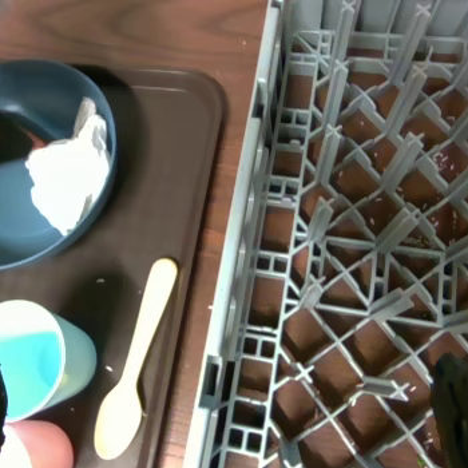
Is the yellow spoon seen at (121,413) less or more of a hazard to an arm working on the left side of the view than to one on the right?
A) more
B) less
A

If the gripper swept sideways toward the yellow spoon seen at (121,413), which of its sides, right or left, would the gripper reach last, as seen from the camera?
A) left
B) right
A

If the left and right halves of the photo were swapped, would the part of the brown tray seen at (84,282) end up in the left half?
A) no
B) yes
A

